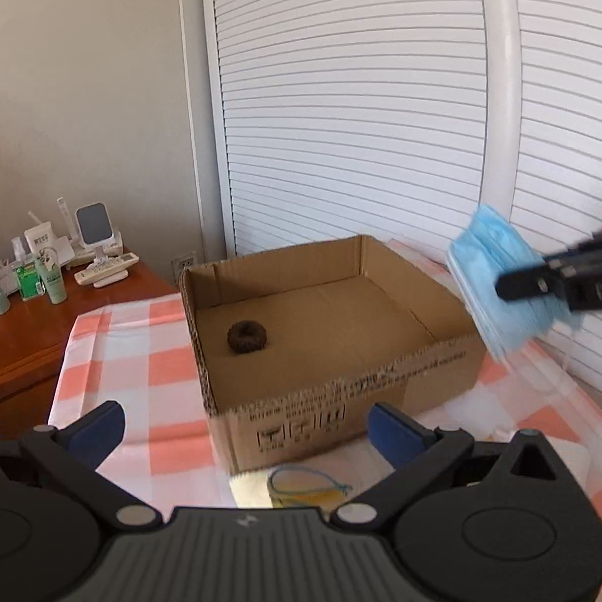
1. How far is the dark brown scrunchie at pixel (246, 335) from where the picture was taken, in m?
roughly 0.399 meters
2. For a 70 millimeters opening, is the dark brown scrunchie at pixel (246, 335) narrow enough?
yes
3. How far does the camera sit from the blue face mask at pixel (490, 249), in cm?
roughly 19.3 centimeters
